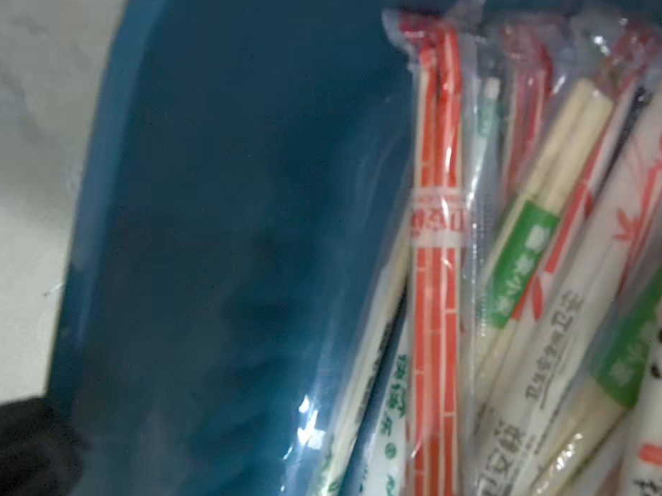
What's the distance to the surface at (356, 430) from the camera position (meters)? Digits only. 0.131
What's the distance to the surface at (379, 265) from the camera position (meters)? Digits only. 0.130
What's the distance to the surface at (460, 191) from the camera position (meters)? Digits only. 0.102
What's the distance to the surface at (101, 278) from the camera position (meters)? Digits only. 0.088
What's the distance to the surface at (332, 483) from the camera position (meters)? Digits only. 0.132
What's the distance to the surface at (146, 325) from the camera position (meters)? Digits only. 0.097
